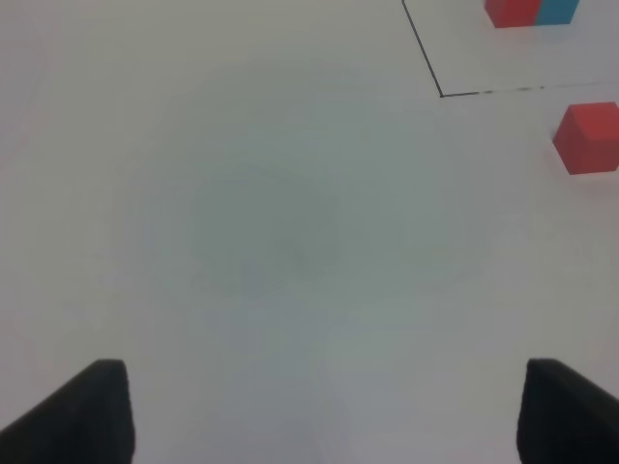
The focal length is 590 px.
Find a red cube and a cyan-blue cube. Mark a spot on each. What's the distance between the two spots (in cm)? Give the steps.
Red cube: at (587, 135), depth ≈ 45.5 cm
Cyan-blue cube: at (546, 16), depth ≈ 61.7 cm
Offset across the image ≈ 15.3 cm
Depth offset = 61.7 − 45.5 = 16.2 cm
Straight-line distance = √(offset across the image² + depth offset²) = √(15.3² + 16.2²) = 22.3 cm
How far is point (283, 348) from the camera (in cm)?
38.3
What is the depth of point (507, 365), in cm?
37.6
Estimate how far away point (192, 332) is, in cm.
39.0
